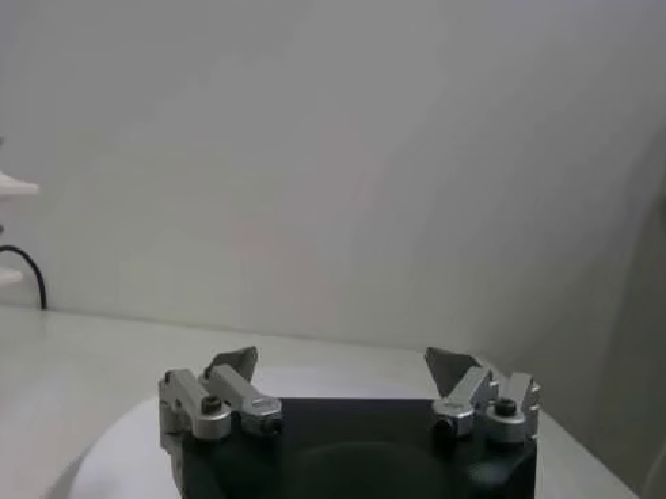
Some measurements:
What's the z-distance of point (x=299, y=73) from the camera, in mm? About 595 millimetres
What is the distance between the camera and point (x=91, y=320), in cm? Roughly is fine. About 59 centimetres
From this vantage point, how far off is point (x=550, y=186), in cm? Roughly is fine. About 64 centimetres
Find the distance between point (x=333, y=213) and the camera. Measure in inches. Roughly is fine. About 25 inches
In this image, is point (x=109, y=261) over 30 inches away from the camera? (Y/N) N
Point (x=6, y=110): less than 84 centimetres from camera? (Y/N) Y
